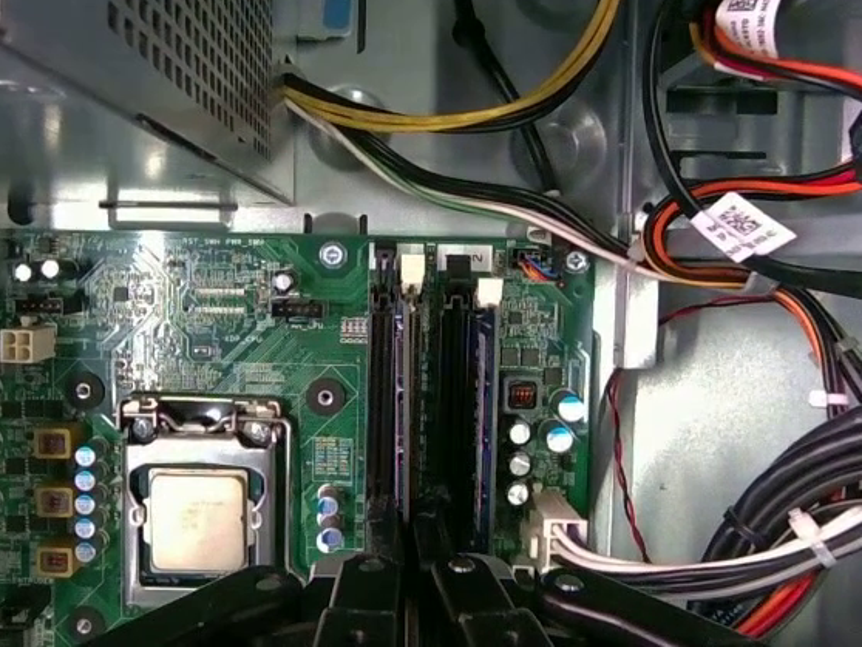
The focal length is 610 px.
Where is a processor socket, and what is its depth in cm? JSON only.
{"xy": [200, 510], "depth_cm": 18.4}
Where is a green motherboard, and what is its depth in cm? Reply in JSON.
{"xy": [246, 325], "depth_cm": 18.7}
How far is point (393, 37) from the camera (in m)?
0.192
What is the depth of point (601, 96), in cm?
19.1
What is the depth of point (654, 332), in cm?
18.9
